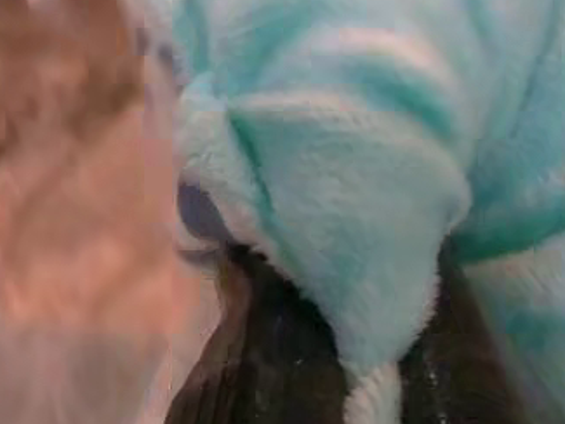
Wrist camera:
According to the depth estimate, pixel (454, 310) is 0.07 metres from the camera.
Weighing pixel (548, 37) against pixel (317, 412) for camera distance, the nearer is pixel (317, 412).
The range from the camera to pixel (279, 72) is 0.07 metres.
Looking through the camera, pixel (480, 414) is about 0.06 metres away.
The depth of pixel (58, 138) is 0.94 metres.
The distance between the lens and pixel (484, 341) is 0.07 metres.
